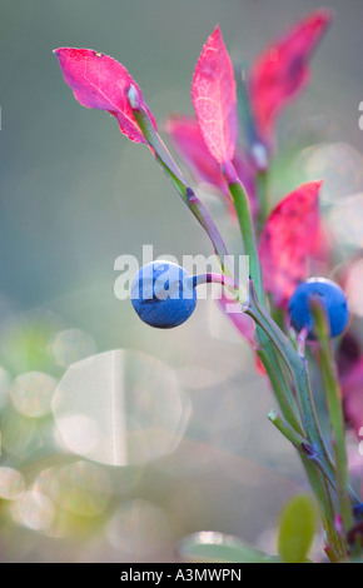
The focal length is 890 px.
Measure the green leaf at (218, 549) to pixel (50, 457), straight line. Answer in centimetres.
roughly 6.8 cm

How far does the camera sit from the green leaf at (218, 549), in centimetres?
Maybe 9.7 cm.

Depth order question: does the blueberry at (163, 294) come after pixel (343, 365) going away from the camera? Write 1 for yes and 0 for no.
0

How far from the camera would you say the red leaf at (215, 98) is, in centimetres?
11.4 cm, roughly.

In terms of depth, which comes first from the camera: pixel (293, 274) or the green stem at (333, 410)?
It's the green stem at (333, 410).

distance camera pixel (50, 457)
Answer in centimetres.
Estimated at 15.9 cm.

